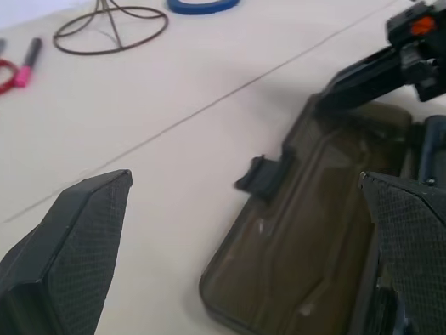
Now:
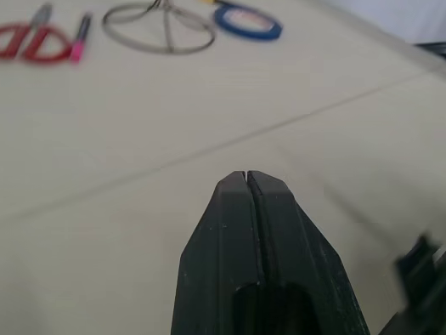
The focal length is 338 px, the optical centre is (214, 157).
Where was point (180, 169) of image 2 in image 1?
[126, 161]
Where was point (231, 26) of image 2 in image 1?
[187, 5]
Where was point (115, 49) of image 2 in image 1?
[64, 62]
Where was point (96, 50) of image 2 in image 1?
[46, 68]
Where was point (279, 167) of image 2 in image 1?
[236, 131]
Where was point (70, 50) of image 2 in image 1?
[17, 76]
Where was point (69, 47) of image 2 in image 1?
[16, 73]
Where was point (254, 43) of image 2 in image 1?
[211, 15]
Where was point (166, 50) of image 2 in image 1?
[117, 48]
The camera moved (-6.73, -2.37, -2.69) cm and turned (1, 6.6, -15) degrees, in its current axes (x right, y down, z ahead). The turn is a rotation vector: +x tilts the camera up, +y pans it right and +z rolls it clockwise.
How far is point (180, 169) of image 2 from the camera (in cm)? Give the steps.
In image 1: (126, 161)
Lens distortion: small
Without the rotation = (126, 161) rotated by (-1, -6.6, 15) degrees = (85, 138)
Shift in x = 85 - 180 = -95 px
Pixels from centre = 85 - 214 = -129 px
Depth = (focal length * move right - pixels from centre * move ahead) / shift = (338 * (-6.73) - (-129) * (-2.69)) / (-95) = (-2274.74 - 347.01) / (-95) = -2621.75 / (-95) = 27.6 cm
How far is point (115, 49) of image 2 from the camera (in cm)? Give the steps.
In image 1: (64, 62)
Lens distortion: small
Without the rotation = (64, 62) rotated by (-1, -6.6, 15) degrees = (48, 21)
Shift in x = 48 - 115 = -67 px
Pixels from centre = 48 - 214 = -166 px
Depth = (focal length * move right - pixels from centre * move ahead) / shift = (338 * (-6.73) - (-166) * (-2.69)) / (-67) = (-2274.74 - 446.54) / (-67) = -2721.28 / (-67) = 40.6 cm
